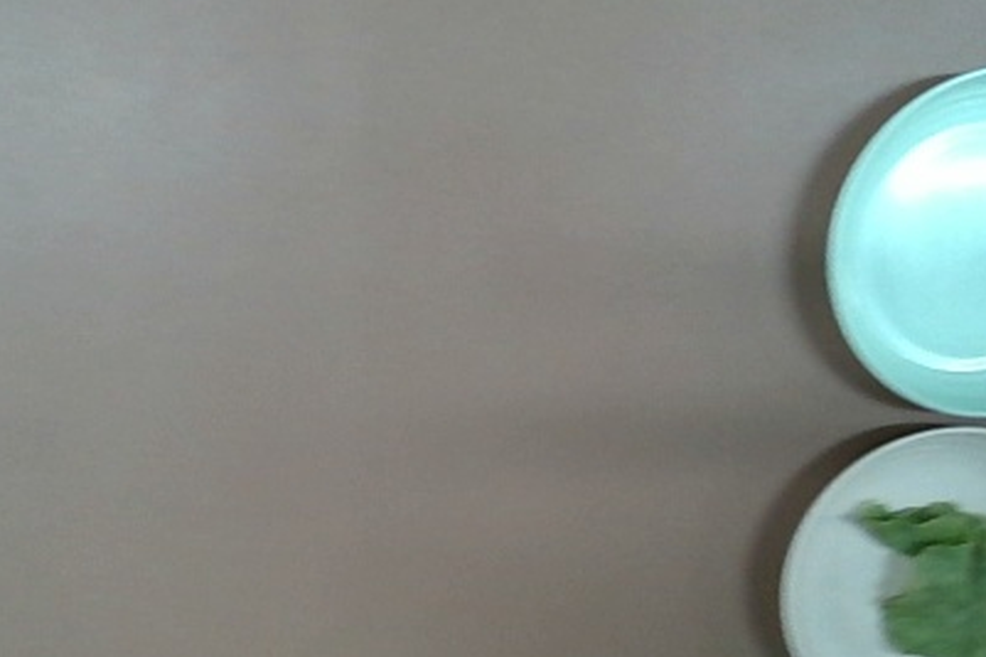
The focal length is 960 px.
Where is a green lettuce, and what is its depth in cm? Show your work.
Position in the image: (984, 596)
Opposite edges: (927, 655), (974, 515)
Span in pixels = √((974 - 927)² + (655 - 515)²) = 148 px
Real span ≈ 9.4 cm
Distance = focal length · real span / span in pixels = 960 · 9.4 / 148 = 61.0 cm
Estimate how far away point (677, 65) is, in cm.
53.8
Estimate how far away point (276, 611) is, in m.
0.594
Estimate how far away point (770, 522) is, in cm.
58.9
